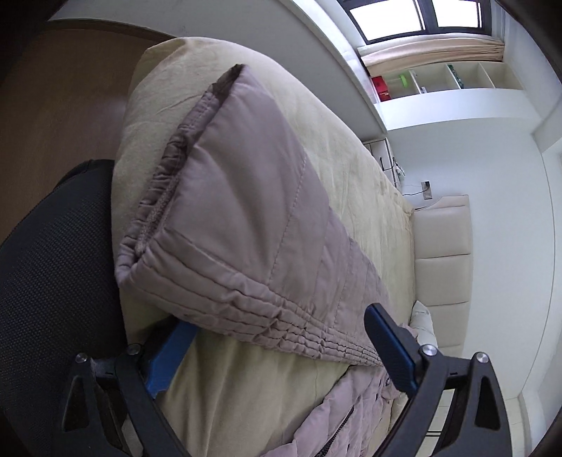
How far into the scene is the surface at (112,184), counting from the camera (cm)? 7.5 centimetres
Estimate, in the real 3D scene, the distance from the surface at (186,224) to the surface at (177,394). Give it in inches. 3.7 inches
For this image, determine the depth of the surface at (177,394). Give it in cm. 8.7 centimetres
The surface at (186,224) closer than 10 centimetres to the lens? yes
